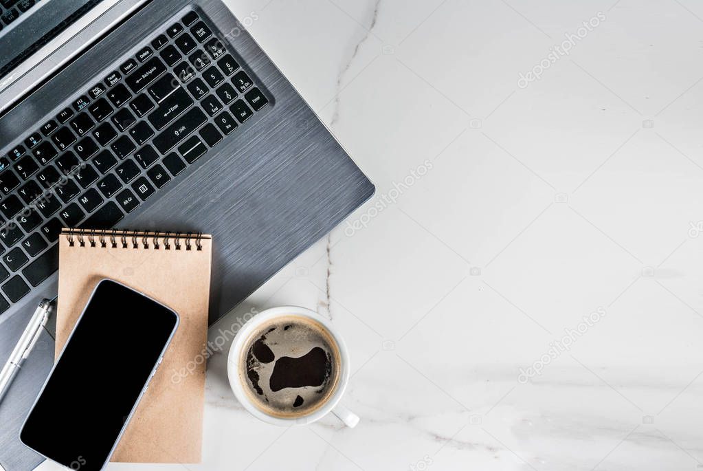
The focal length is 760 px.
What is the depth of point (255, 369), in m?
0.603
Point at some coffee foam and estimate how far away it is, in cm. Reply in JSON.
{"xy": [289, 366], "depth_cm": 60.5}
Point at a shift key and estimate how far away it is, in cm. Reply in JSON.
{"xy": [179, 130], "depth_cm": 59.0}
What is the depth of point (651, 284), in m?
0.650
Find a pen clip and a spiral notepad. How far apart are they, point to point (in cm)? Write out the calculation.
Pen clip: at (34, 338), depth ≈ 58.4 cm
Spiral notepad: at (184, 353), depth ≈ 59.7 cm
Difference in the image plane ≈ 11.3 cm
Depth difference = 59.7 - 58.4 = 1.3 cm
Total distance = √(difference in the image plane² + depth difference²) = √(11.3² + 1.3²) = 11.4 cm
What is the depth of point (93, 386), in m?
0.582
